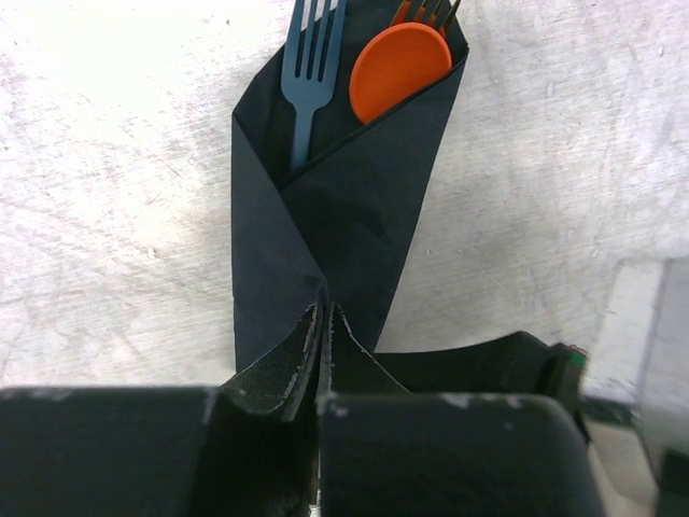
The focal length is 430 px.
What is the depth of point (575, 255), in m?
0.234
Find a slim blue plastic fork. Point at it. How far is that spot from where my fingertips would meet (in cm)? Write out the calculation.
Where the fingertips would meet: pixel (328, 312), depth ≈ 14.9 cm
Slim blue plastic fork: pixel (309, 75), depth ≈ 17.4 cm
Forward = object depth - fingertip depth = 17.4 - 14.9 = 2.5 cm
Right of the fingertips ≈ -0.9 cm
Down from the fingertips ≈ -9.4 cm
Total distance = sqrt(forward^2 + right^2 + down^2) = sqrt(2.5^2 + (-0.9)^2 + (-9.4)^2) = 9.8 cm
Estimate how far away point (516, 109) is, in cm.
19.5
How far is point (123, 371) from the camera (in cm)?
22.8
